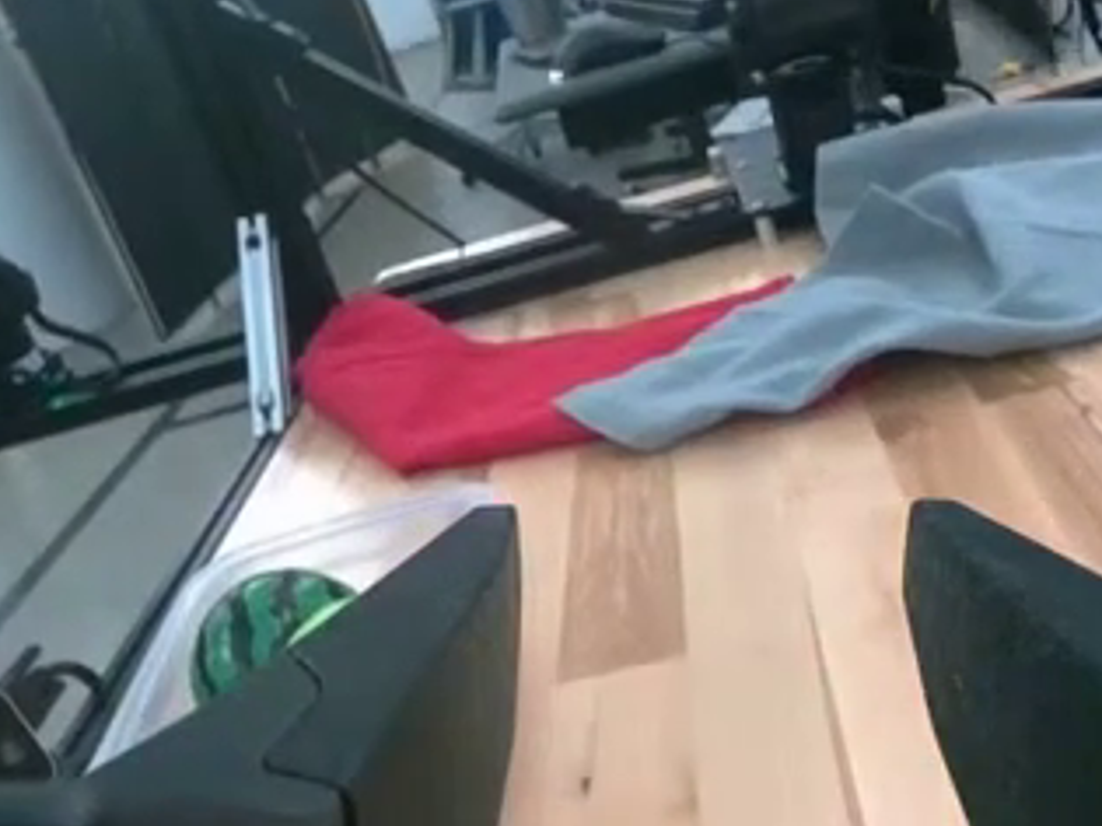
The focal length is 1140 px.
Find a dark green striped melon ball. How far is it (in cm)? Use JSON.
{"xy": [281, 603], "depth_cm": 36.3}
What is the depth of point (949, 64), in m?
1.026
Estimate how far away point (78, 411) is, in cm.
80.2
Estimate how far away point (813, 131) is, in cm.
72.8
